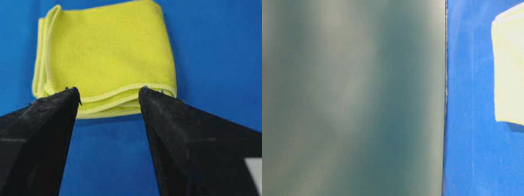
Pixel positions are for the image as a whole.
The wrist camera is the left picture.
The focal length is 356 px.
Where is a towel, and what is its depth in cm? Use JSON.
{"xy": [107, 51], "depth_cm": 39.2}
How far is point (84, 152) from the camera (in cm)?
33.4
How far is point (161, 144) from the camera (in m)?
0.129
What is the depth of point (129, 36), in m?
0.401
